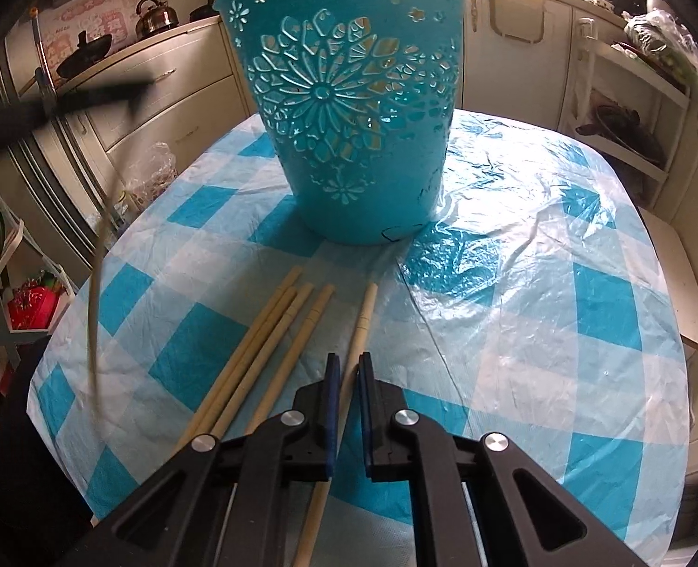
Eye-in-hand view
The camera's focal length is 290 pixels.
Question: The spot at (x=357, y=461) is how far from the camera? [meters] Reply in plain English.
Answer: Looking through the camera, the spot at (x=357, y=461) is about 0.103m away.

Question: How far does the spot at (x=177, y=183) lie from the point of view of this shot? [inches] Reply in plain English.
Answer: Seen from the camera, the spot at (x=177, y=183) lies at a depth of 10.6in.

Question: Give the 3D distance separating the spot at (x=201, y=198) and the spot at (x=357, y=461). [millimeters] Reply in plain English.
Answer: The distance separating the spot at (x=201, y=198) and the spot at (x=357, y=461) is roughly 257mm.

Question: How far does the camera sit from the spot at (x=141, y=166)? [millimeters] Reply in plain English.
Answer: The camera is separated from the spot at (x=141, y=166) by 759mm.

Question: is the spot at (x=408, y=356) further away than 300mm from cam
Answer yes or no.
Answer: No

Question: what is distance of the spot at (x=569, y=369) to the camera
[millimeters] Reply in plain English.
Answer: In camera coordinates, the spot at (x=569, y=369) has a depth of 110mm.

